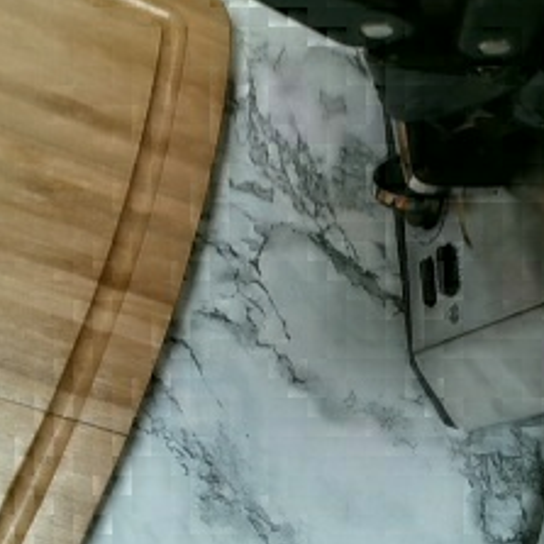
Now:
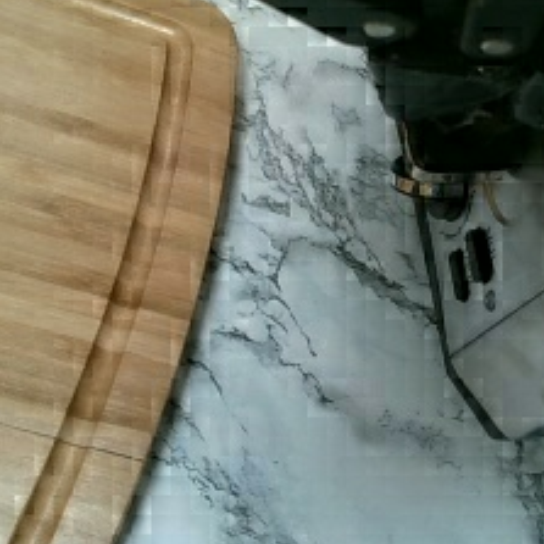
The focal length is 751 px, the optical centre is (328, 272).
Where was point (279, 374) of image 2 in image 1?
[255, 354]
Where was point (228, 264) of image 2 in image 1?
[211, 247]
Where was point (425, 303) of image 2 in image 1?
[395, 292]
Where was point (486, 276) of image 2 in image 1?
[452, 291]
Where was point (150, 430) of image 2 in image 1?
[133, 407]
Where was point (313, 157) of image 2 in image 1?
[299, 144]
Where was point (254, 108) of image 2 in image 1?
[245, 91]
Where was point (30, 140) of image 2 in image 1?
[25, 120]
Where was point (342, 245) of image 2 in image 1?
[322, 233]
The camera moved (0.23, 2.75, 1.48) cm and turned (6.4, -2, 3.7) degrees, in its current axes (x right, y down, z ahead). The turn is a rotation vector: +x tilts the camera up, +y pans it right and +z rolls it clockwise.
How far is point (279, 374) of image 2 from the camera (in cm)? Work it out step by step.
In image 1: (255, 354)
Lens distortion: small
Corrected for the turn = (255, 354) rotated by (-6.4, 2, -3.7) degrees = (289, 444)
Disparity in y = 444 − 374 = 70 px
Pixels from centre = 444 − 272 = 172 px
Depth = (focal length × move down − pixels from centre × move ahead) / disparity = (751 × 2.75 − 172 × 1.48) / 70 = (2065.25 − 254.56) / 70 = 1810.69 / 70 = 25.9 cm
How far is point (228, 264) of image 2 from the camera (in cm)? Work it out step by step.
In image 1: (211, 247)
Lens distortion: small
Corrected for the turn = (211, 247) rotated by (-6.4, 2, -3.7) degrees = (239, 338)
Disparity in y = 338 − 264 = 74 px
Pixels from centre = 338 − 272 = 66 px
Depth = (focal length × move down − pixels from centre × move ahead) / disparity = (751 × 2.75 − 66 × 1.48) / 74 = (2065.25 − 97.68) / 74 = 1967.57 / 74 = 26.6 cm
